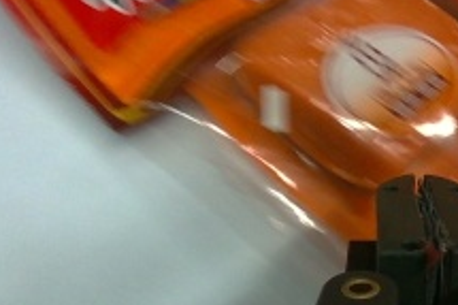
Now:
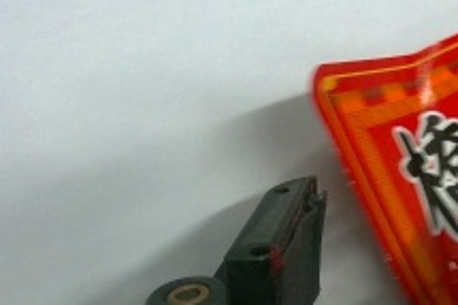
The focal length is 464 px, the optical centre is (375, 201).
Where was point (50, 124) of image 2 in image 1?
out of view
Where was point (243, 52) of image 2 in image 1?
out of view
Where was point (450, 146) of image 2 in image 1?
out of view
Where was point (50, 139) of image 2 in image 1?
out of view
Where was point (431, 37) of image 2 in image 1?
out of view
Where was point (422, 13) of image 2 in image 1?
out of view
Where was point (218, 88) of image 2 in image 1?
out of view
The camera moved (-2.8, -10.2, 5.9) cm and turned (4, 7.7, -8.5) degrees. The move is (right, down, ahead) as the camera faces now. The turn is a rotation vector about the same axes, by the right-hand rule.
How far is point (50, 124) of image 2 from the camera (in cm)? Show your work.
In image 1: out of view, so can't triangulate
Depth by eye ≈ 10.3 cm
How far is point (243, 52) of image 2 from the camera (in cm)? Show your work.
In image 1: out of view, so can't triangulate
Depth by eye ≈ 12.9 cm
